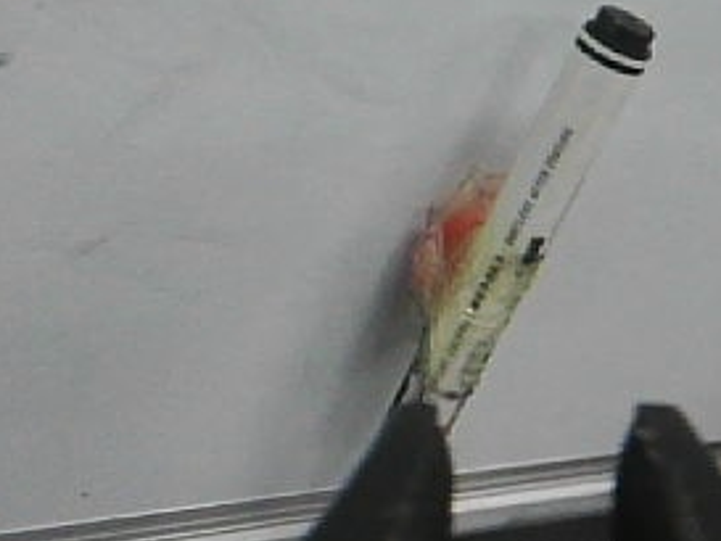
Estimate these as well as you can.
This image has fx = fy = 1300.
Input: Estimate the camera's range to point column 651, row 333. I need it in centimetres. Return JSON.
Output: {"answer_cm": 33.4}
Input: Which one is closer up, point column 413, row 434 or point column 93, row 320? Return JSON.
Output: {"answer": "point column 413, row 434"}
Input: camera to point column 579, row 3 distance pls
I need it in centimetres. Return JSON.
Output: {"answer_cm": 26.3}
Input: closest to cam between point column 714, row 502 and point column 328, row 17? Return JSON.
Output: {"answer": "point column 714, row 502"}
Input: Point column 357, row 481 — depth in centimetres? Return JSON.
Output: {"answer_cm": 10.1}
